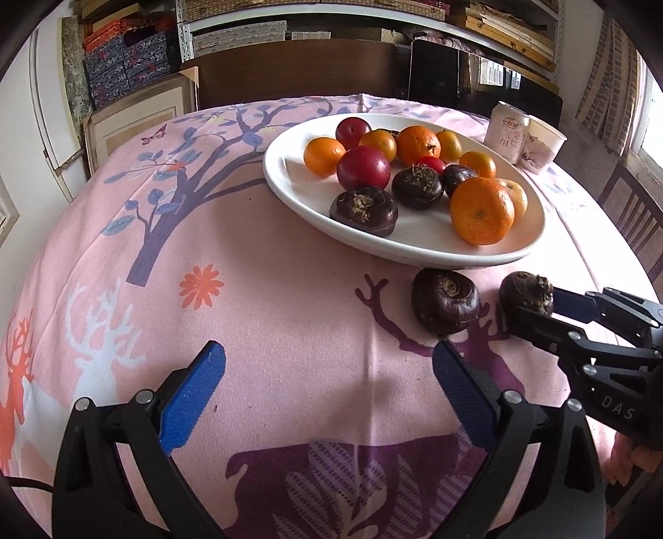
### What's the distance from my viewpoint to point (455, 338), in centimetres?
I'd estimate 13.0 centimetres.

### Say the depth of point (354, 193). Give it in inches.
Roughly 6.2 inches.

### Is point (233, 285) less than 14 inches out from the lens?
Yes

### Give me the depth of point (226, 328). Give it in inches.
5.2 inches.

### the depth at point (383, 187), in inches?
Looks like 7.1 inches.

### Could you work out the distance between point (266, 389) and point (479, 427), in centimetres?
I get 9.5 centimetres.

